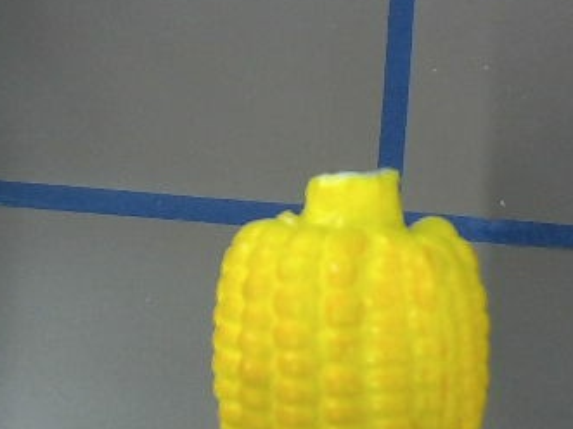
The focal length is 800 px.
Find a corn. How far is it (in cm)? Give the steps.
Pixel: (350, 315)
Opposite edges: (220, 418), (480, 418)
Apparent size = 480 - 220 = 260 px
Actual size ~ 4.4 cm
Distance = focal length * actual size / apparent size = 800 * 4.4 / 260 = 13.5 cm
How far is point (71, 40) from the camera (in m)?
0.313
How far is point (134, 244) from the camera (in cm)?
31.3
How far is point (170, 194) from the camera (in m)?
0.313
